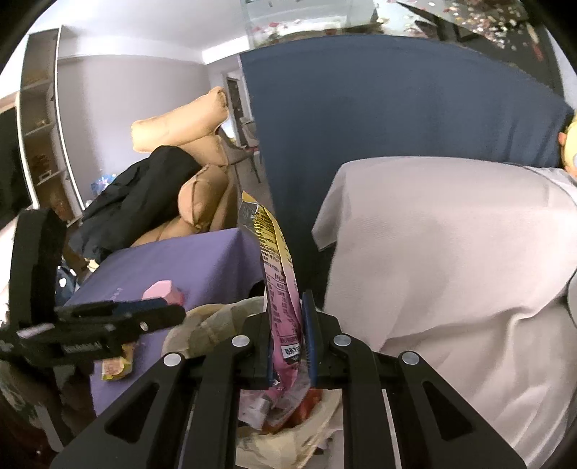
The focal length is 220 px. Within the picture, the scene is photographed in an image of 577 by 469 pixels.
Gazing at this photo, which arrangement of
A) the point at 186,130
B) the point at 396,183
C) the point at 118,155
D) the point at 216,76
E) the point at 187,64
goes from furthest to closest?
1. the point at 216,76
2. the point at 187,64
3. the point at 118,155
4. the point at 186,130
5. the point at 396,183

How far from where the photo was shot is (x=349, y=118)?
0.364 m

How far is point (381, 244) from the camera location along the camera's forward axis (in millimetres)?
203

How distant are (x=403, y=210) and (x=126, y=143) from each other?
295.6cm

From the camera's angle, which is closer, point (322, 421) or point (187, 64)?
point (322, 421)

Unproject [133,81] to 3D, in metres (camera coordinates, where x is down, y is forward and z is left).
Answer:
(-2.161, 1.818, 2.075)

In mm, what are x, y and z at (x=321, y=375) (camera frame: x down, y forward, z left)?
(45, 66, -11)

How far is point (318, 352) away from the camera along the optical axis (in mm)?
75

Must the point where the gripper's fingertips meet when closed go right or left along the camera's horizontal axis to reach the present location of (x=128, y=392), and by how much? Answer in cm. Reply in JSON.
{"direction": "left", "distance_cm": 5.2}

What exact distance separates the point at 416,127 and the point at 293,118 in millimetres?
245

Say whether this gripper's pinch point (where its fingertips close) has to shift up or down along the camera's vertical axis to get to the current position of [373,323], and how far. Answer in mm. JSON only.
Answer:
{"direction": "down", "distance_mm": 51}

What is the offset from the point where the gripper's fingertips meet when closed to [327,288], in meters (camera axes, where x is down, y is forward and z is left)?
(0.017, 0.130, -0.046)

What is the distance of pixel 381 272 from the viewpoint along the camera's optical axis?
0.689ft

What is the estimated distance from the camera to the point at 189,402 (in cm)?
5.9

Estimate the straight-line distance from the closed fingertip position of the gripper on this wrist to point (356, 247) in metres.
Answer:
0.109

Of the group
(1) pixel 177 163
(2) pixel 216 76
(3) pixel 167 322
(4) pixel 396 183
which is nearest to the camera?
(3) pixel 167 322

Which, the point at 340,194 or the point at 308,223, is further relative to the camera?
the point at 308,223

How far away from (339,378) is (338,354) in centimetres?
1.1

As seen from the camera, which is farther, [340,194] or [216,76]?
[216,76]

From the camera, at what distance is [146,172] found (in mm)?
794

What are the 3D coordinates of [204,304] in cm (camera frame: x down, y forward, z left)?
(9.6, 32.8, 13.4)

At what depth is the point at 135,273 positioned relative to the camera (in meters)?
0.440

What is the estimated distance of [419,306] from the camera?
0.224m

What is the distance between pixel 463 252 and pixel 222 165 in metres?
1.041

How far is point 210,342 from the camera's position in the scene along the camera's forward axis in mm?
282

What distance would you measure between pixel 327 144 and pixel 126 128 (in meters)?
2.824

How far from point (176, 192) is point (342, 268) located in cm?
77.6
